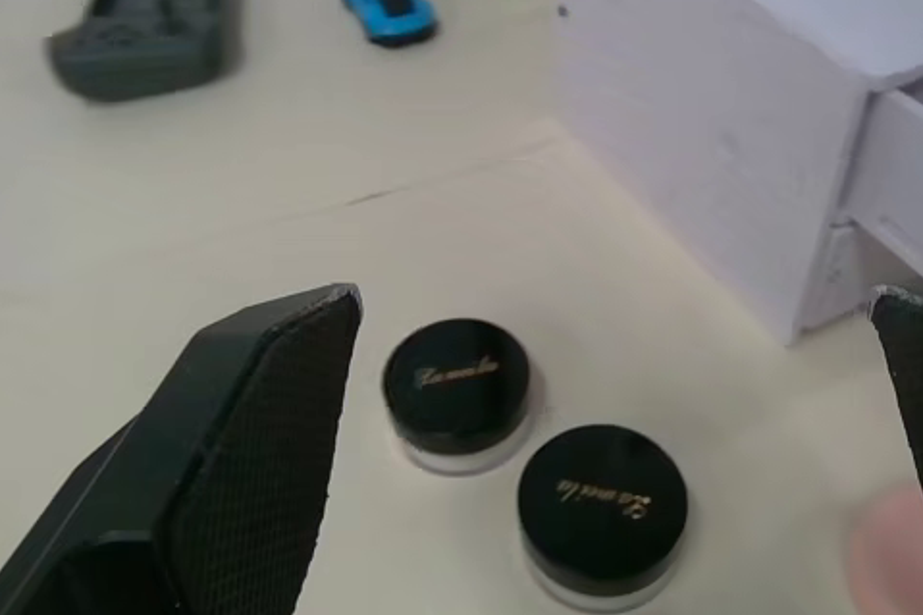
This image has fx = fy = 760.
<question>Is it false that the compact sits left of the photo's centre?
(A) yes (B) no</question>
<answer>A</answer>
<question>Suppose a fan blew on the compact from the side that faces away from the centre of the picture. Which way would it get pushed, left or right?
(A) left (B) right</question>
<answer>A</answer>
